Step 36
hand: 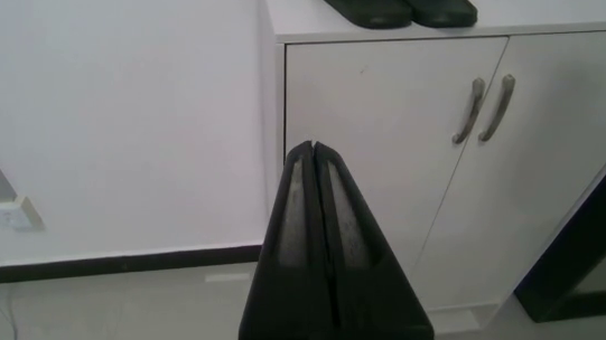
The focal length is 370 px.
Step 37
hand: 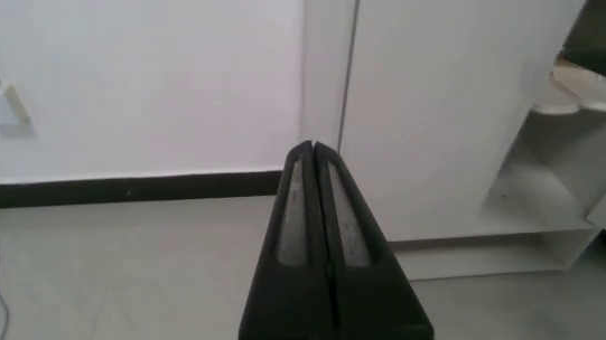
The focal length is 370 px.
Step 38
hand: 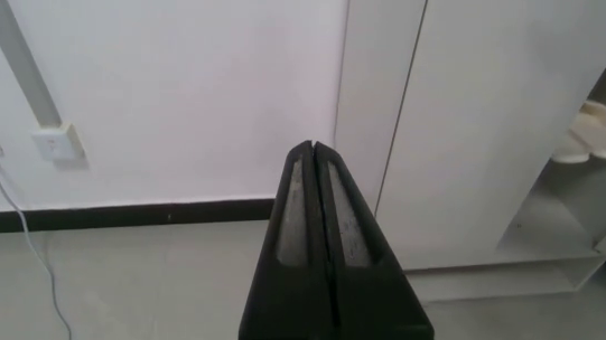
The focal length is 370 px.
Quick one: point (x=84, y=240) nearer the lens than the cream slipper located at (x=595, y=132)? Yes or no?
No
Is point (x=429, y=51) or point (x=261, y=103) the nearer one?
point (x=429, y=51)
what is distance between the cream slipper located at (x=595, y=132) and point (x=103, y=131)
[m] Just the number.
1.026
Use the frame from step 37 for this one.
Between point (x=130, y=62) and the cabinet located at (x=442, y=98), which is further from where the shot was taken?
point (x=130, y=62)
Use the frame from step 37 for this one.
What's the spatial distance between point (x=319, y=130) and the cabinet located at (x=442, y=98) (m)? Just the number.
0.191
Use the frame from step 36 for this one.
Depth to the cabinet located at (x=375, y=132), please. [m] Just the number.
0.509
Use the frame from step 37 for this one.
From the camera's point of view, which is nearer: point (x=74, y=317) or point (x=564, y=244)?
point (x=74, y=317)
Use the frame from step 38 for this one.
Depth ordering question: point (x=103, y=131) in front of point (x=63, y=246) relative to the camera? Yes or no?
Yes
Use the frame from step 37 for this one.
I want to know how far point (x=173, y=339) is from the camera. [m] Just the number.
0.669
